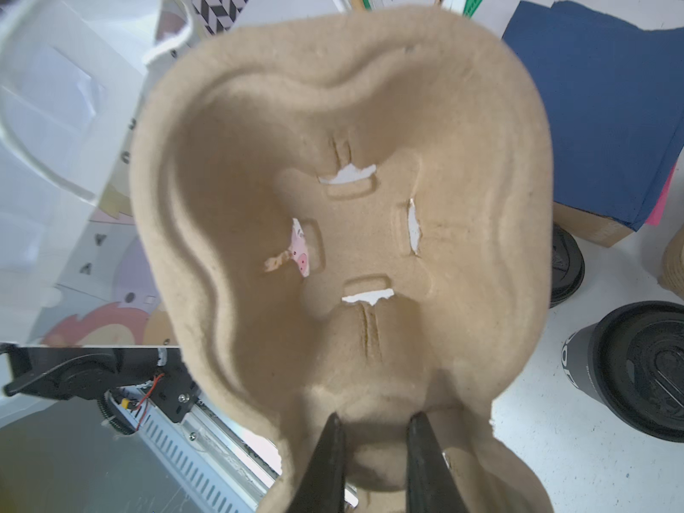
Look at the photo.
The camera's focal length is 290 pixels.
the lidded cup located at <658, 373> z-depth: 17.7 cm.
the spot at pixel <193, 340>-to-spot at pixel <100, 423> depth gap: 34.1 cm.
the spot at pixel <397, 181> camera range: 10.0 cm.
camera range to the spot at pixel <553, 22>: 32.9 cm.
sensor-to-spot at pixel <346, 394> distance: 8.2 cm.
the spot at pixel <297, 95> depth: 6.9 cm.
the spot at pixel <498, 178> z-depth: 7.4 cm.
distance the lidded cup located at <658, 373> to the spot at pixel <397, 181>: 22.7 cm.
